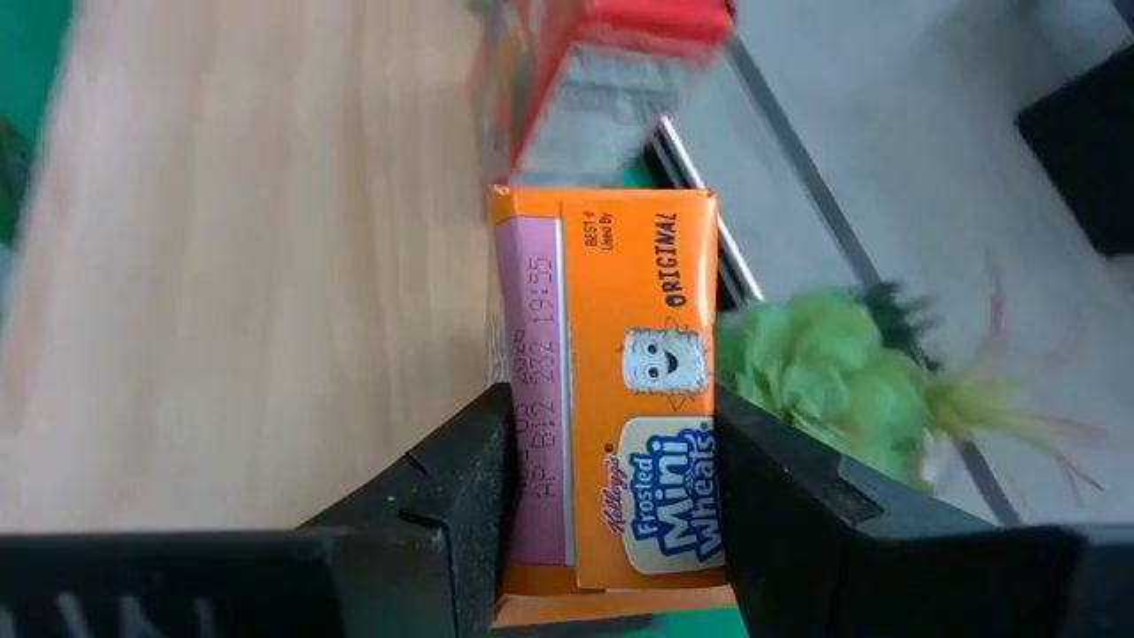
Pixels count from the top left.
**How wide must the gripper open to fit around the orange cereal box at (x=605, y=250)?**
I'd estimate 1.2 inches.

